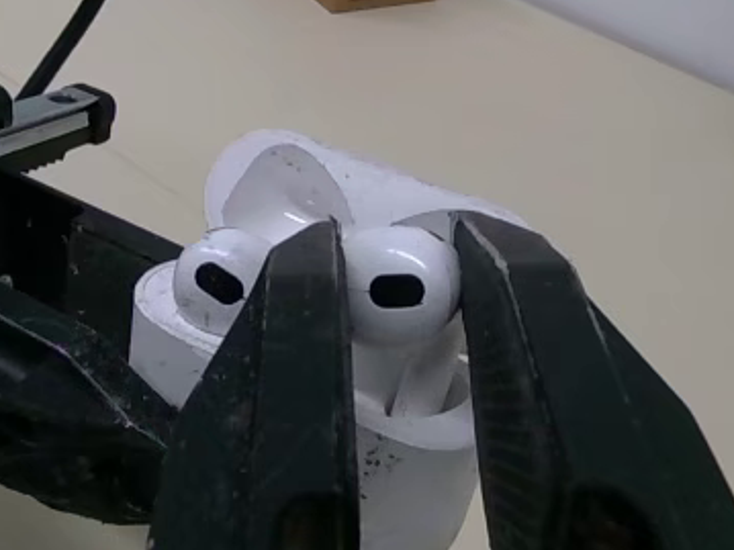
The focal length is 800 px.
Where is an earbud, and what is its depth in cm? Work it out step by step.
Location: (215, 275)
Edges: (190, 322), (237, 229)
Size in pixels = √((237 − 190)² + (322 − 229)²) = 104 px
Physical size ≈ 1.4 cm
Depth = focal length × physical size / size in pixels = 800 × 1.4 / 104 = 10.8 cm
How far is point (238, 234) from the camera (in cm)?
10.5
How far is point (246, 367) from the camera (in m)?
0.070
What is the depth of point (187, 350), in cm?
10.4
